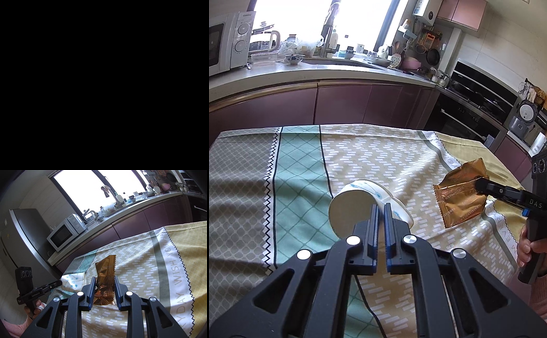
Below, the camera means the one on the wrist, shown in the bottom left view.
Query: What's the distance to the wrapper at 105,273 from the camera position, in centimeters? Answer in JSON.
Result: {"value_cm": 11.0}
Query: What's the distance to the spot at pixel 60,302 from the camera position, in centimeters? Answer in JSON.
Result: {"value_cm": 6.3}
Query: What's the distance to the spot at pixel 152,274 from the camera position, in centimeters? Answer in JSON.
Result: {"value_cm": 16.1}
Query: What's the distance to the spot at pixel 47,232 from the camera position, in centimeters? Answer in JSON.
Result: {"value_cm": 93.7}
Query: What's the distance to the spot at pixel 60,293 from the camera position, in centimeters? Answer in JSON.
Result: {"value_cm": 31.6}
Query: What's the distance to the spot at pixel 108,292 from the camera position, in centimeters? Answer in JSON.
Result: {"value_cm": 10.5}
